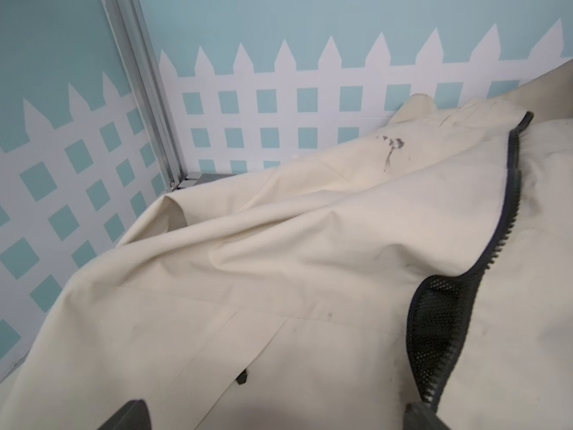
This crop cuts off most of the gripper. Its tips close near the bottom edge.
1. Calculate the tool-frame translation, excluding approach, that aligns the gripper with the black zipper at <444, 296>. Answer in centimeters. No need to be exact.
Right: 12 cm / down: 3 cm
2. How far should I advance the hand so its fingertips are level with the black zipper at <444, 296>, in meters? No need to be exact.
0.11 m
